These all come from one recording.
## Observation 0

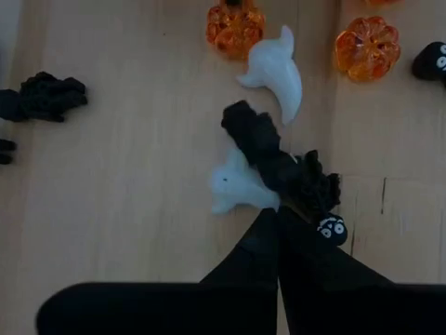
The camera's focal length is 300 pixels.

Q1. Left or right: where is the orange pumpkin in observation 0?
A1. right

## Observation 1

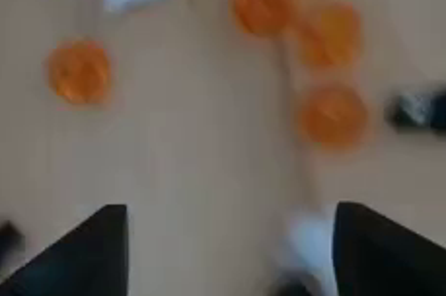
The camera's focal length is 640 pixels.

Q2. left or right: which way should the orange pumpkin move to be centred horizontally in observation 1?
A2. right

